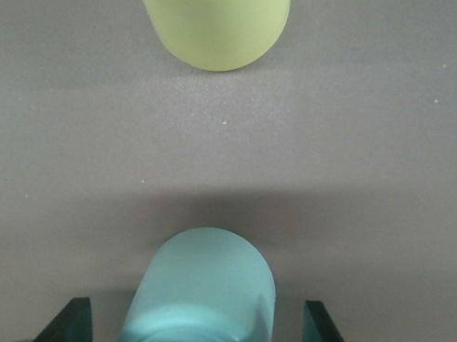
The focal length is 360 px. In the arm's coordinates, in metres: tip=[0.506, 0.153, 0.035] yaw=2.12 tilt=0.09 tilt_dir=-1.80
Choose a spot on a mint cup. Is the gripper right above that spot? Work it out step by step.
Mint cup: pixel (197, 318)
Spot straight below the gripper: (201, 309)
Gap right in the picture ≈ 0.003 m
Gap up in the picture ≈ 0.015 m (measured in the arm's xy plane; from this camera angle, the point appears below the landing spot)
Picture right, in the arm's axes = (cos(yaw), sin(yaw)) = (cos(2.12), sin(2.12)) = (-0.522, 0.853)
Picture up, in the arm's axes = (-sin(yaw), cos(yaw)) = (-0.853, -0.522)
Move = gap right × picture right + gap up × picture up = 0.003 × (-0.522, 0.853) + 0.015 × (-0.853, -0.522) = (-0.014, -0.005) m
Target = tip + move = (0.506, 0.153) + (-0.014, -0.005) = (0.492, 0.148) m
Length of the move = √((-0.014)² + (-0.005)²) = 0.015 m
Lined up (within 0.02 m)? 0.015 < 0.02, so yes
